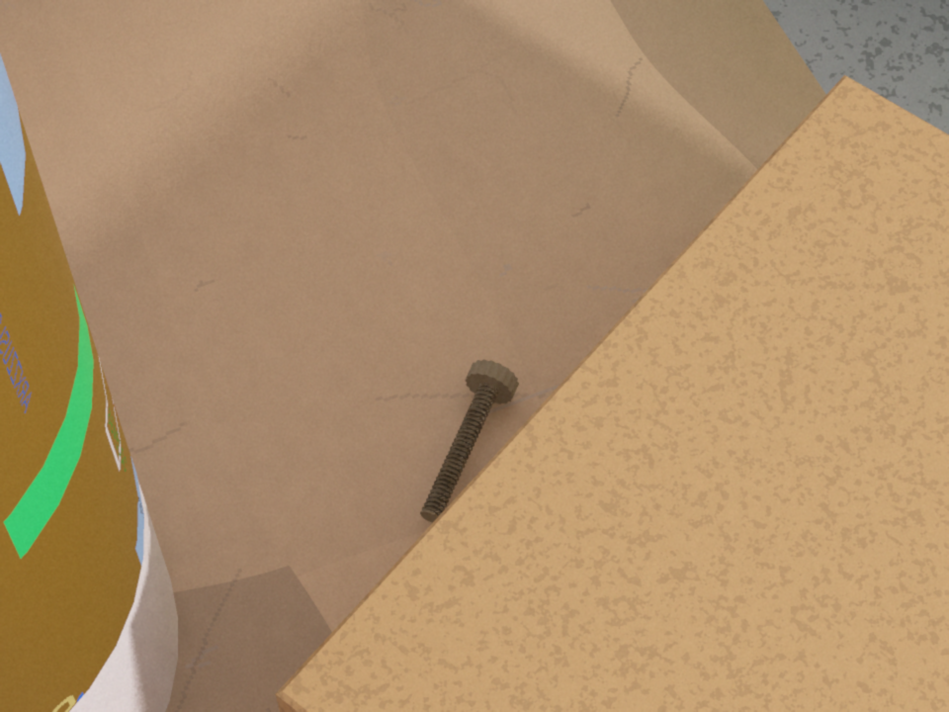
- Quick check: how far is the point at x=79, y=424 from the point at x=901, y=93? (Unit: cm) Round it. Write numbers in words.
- twenty-one centimetres
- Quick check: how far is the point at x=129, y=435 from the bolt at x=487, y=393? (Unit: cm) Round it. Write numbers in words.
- seven centimetres
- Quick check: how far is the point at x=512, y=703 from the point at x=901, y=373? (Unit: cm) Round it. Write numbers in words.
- eight centimetres
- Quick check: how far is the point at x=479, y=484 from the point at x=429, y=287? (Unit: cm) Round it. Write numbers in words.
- nine centimetres
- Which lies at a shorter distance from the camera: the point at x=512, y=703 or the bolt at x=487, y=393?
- the point at x=512, y=703
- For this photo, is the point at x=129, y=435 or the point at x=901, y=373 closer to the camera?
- the point at x=901, y=373
